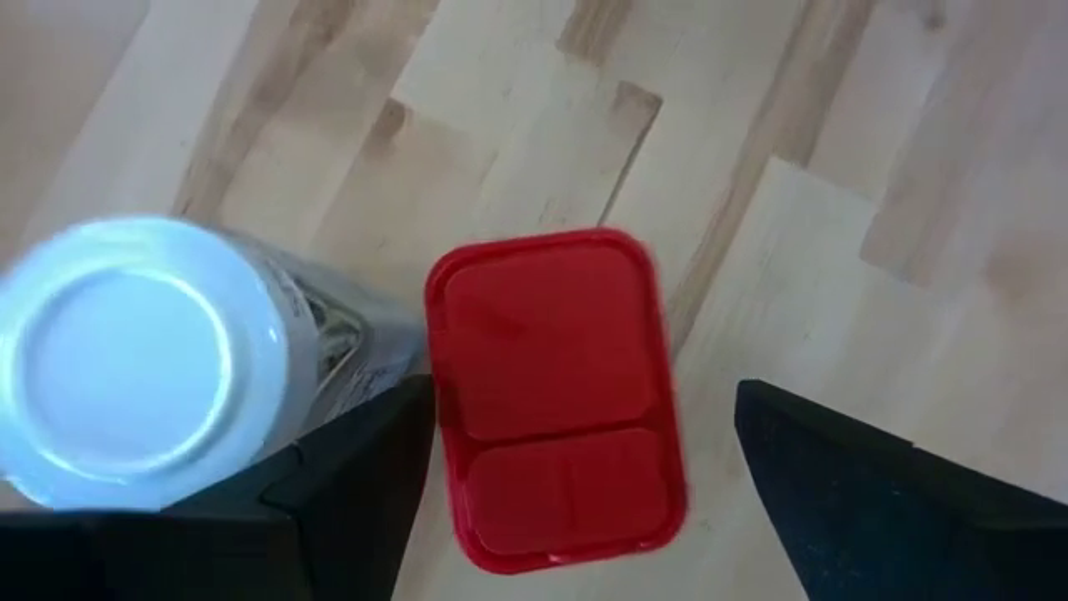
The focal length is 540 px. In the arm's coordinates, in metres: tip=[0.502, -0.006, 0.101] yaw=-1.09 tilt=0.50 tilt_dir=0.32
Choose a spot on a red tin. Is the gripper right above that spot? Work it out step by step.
Red tin: at (556, 393)
Going straight down, the gripper lands at: (588, 400)
Error right in the picture ≈ -0.007 m
Error up in the picture ≈ 0.001 m
Picture right, in the arm's axes = (cos(yaw), sin(yaw)) = (cos(-1.09), sin(-1.09)) = (0.462, -0.887)
Picture up, in the arm's axes = (-sin(yaw), cos(yaw)) = (0.887, 0.462)
Move = error right * picture right + error up * picture up = -0.007 * (0.462, -0.887) + 0.001 * (0.887, 0.462) = (-0.002, 0.007) m
Target = tip + move = (0.502, -0.006) + (-0.002, 0.007) = (0.500, 0.001) m
Length of the move = sqrt((-0.002)^2 + 0.007^2) = 0.007 m
Lined up (within 0.02 m)? 0.007 < 0.02, so yes
